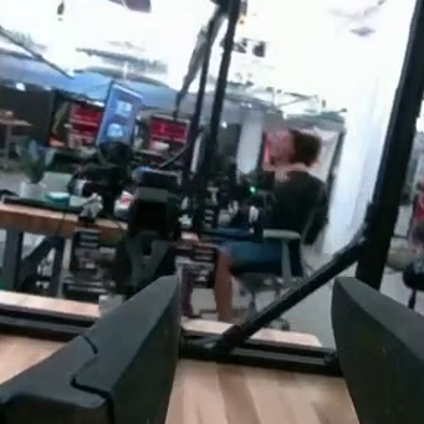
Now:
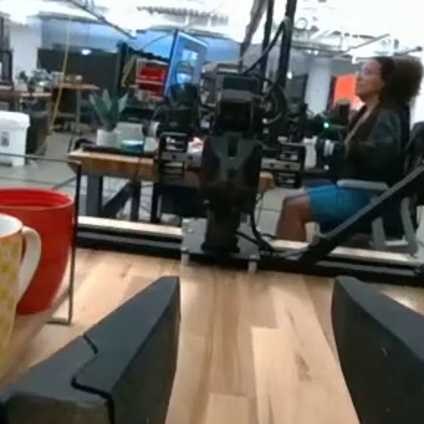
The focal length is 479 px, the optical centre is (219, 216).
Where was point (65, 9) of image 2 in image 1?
[0, 43]
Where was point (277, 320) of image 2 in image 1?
[185, 421]
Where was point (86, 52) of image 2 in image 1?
[19, 86]
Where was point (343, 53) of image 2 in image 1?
[275, 108]
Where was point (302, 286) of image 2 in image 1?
[215, 378]
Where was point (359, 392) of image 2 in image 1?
on the gripper
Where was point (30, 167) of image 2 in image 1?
out of view
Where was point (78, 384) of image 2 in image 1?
on the gripper
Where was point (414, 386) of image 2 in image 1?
on the gripper
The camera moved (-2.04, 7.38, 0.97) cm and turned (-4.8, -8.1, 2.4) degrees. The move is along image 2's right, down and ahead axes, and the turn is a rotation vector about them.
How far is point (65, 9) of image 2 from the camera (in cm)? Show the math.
Match in image 1: (0, 43)
Lens distortion: small
With the camera's turn undone = (0, 43) rotated by (4.8, 8.1, -2.4) degrees = (64, 15)
Shift in y = 15 - 9 = 6 px, too small to triangulate
Estimated depth ≈ 509.0 cm
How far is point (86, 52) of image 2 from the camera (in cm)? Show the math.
Match in image 1: (19, 86)
Lens distortion: small
With the camera's turn undone = (19, 86) rotated by (4.8, 8.1, -2.4) degrees = (85, 56)
Shift in y = 56 - 52 = 4 px, too small to triangulate
Estimated depth ≈ 516.5 cm
